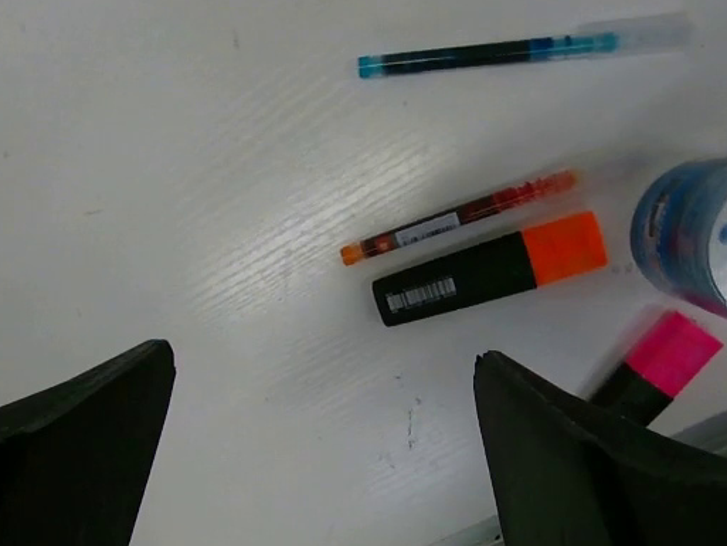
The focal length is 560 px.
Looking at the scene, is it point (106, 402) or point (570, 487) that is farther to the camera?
point (106, 402)

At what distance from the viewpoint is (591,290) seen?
263mm

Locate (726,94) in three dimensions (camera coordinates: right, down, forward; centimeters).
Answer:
(15.5, -7.6, 24.5)

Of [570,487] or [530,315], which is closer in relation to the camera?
[570,487]

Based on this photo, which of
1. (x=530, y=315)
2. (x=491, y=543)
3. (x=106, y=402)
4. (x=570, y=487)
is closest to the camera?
(x=570, y=487)

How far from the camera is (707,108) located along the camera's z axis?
24.7 cm

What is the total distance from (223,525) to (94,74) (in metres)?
0.250

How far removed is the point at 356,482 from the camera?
0.290m

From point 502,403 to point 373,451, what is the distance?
178mm

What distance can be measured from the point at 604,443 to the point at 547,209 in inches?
7.53

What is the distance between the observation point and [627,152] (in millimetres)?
253

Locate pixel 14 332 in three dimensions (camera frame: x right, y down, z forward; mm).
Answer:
(-197, 34, 305)

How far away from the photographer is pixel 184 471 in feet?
0.992

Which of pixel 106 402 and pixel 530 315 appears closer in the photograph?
pixel 106 402

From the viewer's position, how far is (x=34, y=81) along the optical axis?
11.16 inches

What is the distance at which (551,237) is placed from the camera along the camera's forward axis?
0.819 ft

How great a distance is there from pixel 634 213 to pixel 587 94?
5.7cm

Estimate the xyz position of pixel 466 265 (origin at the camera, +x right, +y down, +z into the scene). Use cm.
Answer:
(4.7, -0.3, 25.6)

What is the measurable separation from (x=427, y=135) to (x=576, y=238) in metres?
0.082

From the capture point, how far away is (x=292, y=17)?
0.263 metres

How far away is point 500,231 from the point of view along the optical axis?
0.865 feet

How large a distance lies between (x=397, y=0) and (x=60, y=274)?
222 mm

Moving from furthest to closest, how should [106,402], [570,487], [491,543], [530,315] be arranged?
[491,543]
[530,315]
[106,402]
[570,487]
